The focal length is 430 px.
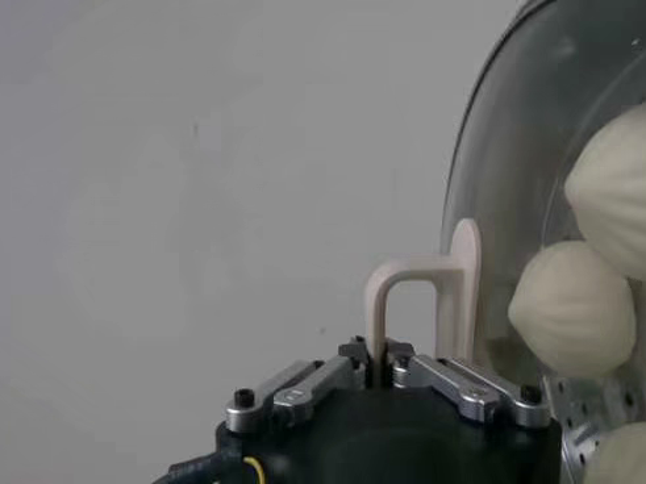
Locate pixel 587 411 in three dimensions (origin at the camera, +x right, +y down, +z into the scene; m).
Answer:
(0.160, 0.102, 0.249)

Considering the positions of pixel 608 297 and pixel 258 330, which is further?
pixel 258 330

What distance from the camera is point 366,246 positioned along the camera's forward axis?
0.482 meters

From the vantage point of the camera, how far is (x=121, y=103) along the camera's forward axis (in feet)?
1.584

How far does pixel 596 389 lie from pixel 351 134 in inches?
13.21

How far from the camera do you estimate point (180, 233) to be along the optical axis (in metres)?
0.485

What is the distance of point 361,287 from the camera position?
0.484 m

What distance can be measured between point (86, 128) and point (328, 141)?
264 mm

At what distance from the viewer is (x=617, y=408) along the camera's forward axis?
226 mm

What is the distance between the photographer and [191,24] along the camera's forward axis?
474 millimetres

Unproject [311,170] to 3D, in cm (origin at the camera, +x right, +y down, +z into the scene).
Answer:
(-1.2, -7.9, 47.9)

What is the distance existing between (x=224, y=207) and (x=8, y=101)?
0.846 ft

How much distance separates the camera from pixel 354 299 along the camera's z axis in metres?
0.484

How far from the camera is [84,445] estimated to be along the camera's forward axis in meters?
0.493

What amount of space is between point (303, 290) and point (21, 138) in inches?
13.68

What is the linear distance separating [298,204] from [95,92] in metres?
0.250

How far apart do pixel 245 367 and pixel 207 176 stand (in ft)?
0.705

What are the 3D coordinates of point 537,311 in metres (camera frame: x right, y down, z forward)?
(0.120, 0.039, 0.233)

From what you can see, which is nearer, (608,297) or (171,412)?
(608,297)

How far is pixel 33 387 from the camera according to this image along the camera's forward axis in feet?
1.633
